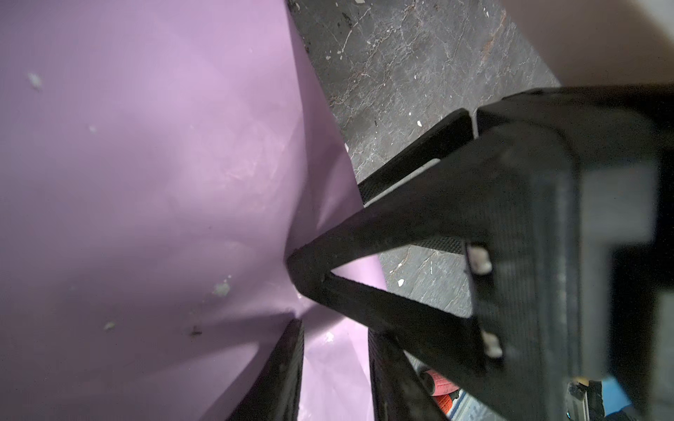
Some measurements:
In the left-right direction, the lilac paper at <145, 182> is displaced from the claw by 4.4 cm left.
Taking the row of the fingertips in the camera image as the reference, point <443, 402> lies below it.
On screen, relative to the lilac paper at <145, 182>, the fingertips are lower.
